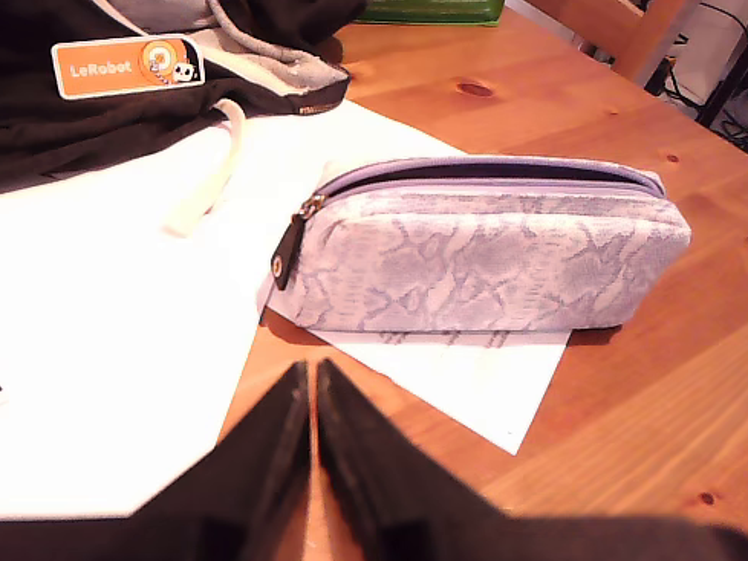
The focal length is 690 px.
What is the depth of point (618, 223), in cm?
30.9
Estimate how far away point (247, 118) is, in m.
0.475
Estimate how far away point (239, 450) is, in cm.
9.6
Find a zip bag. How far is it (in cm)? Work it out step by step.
Pixel: (487, 248)
Edge pixels: (280, 243), (687, 243)
Size in pixels = 687 − 280 = 407 px
Physical size ≈ 18.8 cm
Distance = focal length × physical size ÷ size in pixels = 690 × 18.8 ÷ 407 = 31.9 cm
